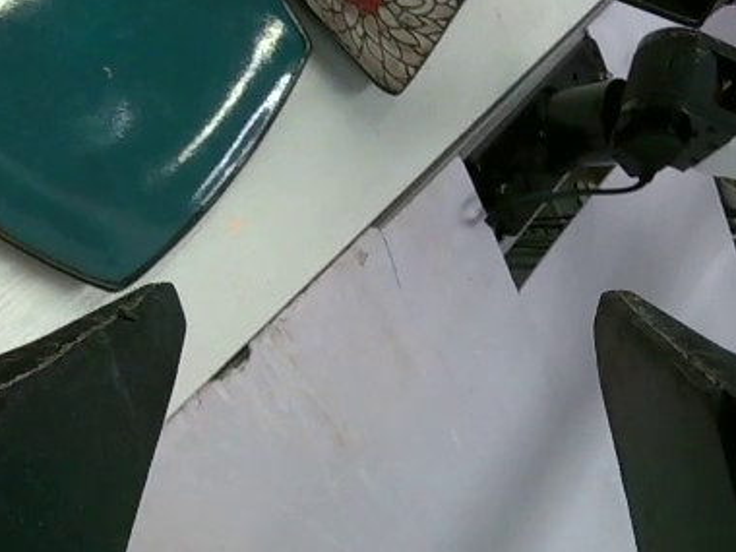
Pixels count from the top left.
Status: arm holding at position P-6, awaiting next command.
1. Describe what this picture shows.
A gripper's two dark fingers reach over a scuffed white surface, with a glossy teal dish and part of a patterned item at the top and some dark equipment at the upper right.
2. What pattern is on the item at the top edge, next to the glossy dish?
It has a flower-like pattern of outlined petals around a red centre.
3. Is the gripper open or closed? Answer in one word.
Open
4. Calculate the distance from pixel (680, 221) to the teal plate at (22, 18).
~24.8 in
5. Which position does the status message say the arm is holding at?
The arm is holding at position P-6.
